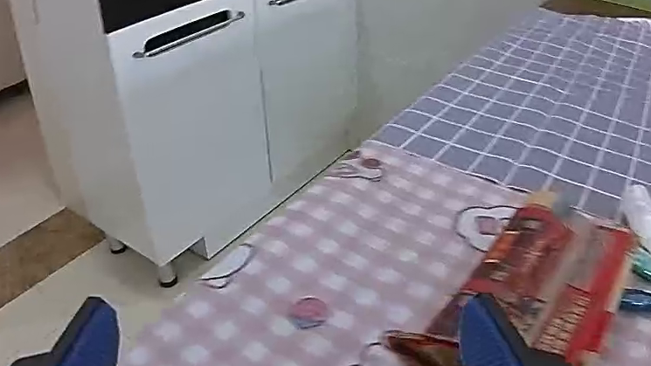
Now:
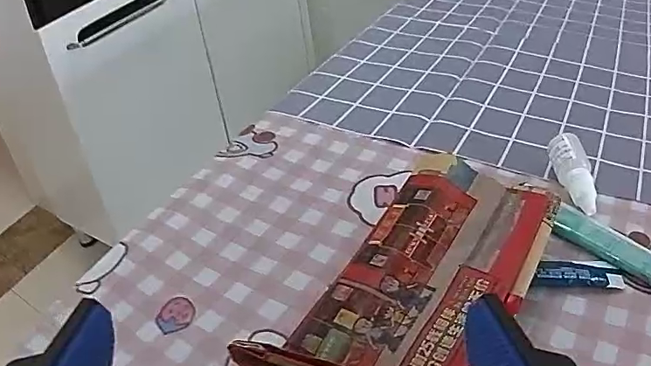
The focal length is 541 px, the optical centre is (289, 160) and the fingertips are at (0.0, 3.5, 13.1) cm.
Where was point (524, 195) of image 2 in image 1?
[612, 232]
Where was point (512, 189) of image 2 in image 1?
[601, 226]
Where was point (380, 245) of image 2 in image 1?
[498, 264]
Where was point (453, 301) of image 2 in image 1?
[561, 313]
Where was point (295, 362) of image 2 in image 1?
[449, 352]
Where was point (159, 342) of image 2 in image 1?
[296, 337]
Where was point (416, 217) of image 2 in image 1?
[528, 243]
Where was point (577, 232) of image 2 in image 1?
[645, 268]
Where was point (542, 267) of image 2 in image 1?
[624, 292]
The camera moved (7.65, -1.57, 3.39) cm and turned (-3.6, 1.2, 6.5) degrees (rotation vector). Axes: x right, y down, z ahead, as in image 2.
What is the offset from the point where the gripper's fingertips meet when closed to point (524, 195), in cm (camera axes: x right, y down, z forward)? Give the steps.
Same point in image 1: (612, 232)
Lens distortion: too large to triangulate
Depth ≈ 27.7 cm
Right of the camera ≈ 12.9 cm
Down from the camera ≈ 1.9 cm
From the fingertips = (right, down, depth) - fingertips = (12.9, 1.9, 27.7) - (0.0, 3.5, 13.1) = (12.9, -1.6, 14.6) cm
Is that point where the fingertips would close? no
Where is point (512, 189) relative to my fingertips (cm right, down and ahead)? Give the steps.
Same point in image 1: (601, 226)
Lens distortion: too large to triangulate
Depth ≈ 28.3 cm
Right of the camera ≈ 12.4 cm
Down from the camera ≈ 1.6 cm
From the fingertips = (right, down, depth) - fingertips = (12.4, 1.6, 28.3) - (0.0, 3.5, 13.1) = (12.4, -1.9, 15.2) cm
Is that point where the fingertips would close? no
